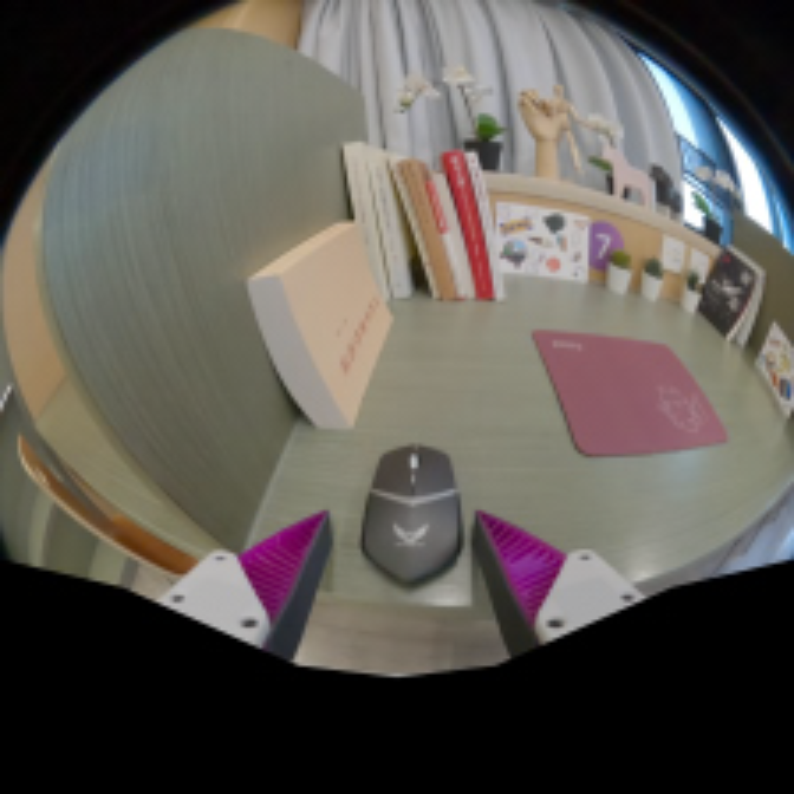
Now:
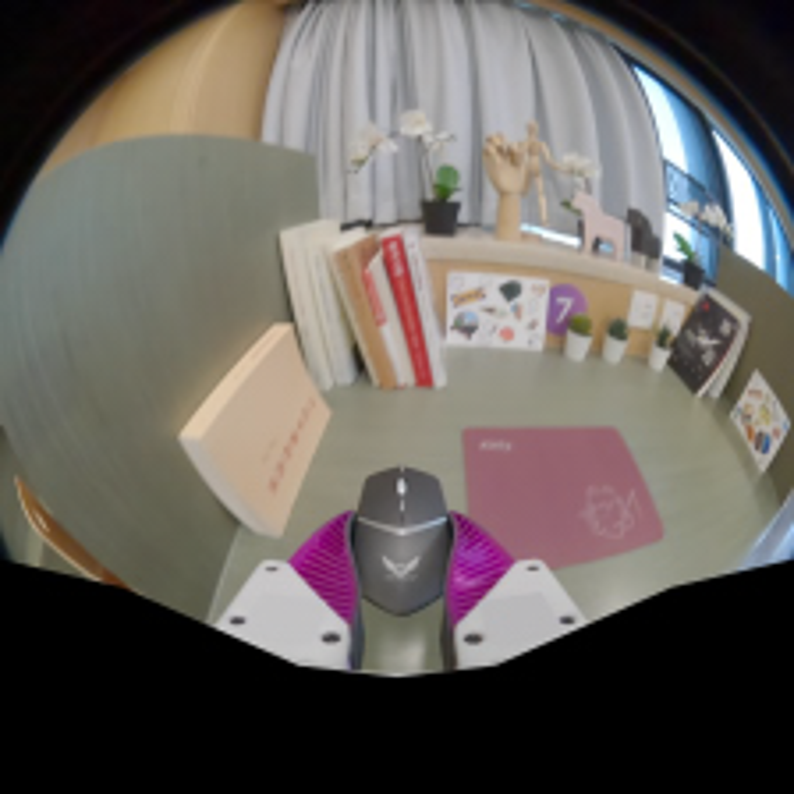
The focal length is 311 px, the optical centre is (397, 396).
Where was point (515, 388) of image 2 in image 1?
[571, 306]
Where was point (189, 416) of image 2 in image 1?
[261, 267]
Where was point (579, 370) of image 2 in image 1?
[622, 301]
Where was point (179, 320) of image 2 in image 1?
[262, 172]
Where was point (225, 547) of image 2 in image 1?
[278, 445]
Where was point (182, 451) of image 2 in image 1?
[248, 299]
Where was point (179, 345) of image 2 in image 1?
[259, 193]
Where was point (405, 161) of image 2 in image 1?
[437, 117]
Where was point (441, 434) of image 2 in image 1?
[511, 335]
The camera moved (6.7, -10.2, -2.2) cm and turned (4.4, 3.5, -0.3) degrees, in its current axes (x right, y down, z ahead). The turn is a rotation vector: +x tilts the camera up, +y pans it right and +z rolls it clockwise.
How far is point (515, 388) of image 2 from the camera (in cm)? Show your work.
Same point in image 1: (571, 306)
Lens distortion: too large to triangulate
Depth ≈ 50.5 cm
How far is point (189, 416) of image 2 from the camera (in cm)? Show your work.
Same point in image 1: (261, 267)
Lens distortion: too large to triangulate
Depth ≈ 23.1 cm
